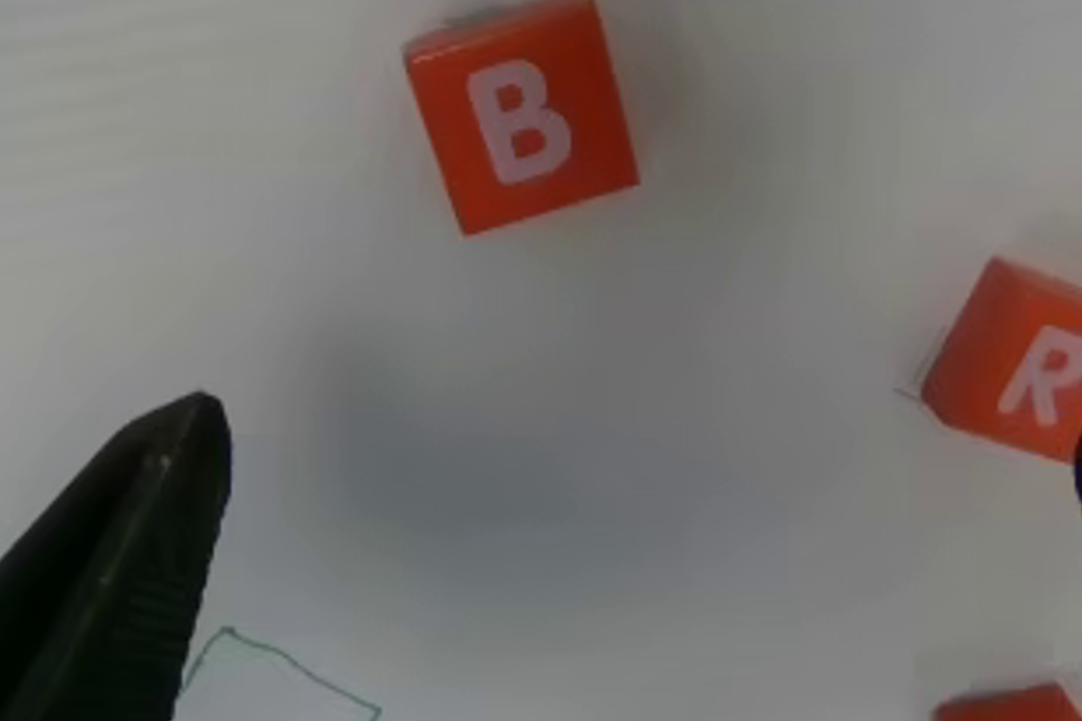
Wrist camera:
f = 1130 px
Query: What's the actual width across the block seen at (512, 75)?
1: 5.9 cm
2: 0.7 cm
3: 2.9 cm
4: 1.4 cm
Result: 3
